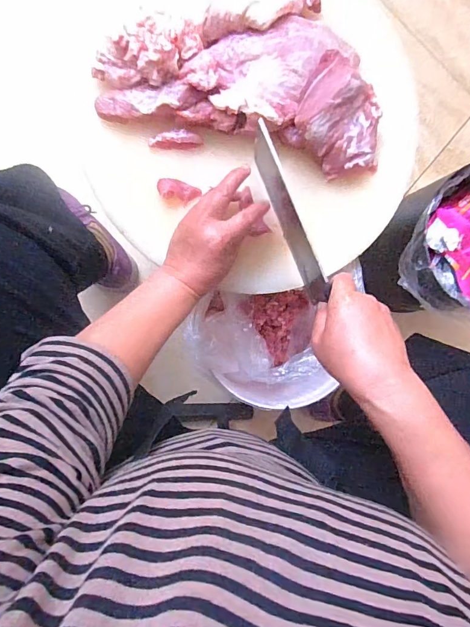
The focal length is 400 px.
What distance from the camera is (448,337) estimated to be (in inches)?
31.71

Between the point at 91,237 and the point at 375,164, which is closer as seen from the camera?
the point at 375,164

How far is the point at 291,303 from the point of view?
642 millimetres

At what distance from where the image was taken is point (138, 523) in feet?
0.661

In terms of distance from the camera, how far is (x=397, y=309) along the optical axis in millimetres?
705

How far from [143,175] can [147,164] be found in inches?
0.52

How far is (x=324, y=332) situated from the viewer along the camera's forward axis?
0.349 metres

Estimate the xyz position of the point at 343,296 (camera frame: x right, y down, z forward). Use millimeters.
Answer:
(96, -14, 349)

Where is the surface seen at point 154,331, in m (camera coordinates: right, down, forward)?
(-0.078, 0.018, 0.384)

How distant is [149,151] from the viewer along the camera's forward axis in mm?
463

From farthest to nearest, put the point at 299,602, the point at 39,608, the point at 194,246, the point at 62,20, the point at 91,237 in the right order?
the point at 62,20 → the point at 91,237 → the point at 194,246 → the point at 299,602 → the point at 39,608

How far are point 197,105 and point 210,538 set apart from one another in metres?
0.421

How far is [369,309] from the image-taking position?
13.55 inches

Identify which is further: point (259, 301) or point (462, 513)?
point (259, 301)

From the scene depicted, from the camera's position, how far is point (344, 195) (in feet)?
1.615

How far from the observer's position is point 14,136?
2.555 ft

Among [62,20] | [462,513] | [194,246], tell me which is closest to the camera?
[462,513]

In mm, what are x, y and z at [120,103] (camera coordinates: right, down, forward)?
(-125, -231, 445)

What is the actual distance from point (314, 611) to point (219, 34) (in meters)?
0.524

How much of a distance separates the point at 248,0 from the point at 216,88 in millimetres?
91

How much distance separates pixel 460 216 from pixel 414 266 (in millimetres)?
120

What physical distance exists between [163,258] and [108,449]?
0.734 ft

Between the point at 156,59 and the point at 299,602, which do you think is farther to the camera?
the point at 156,59
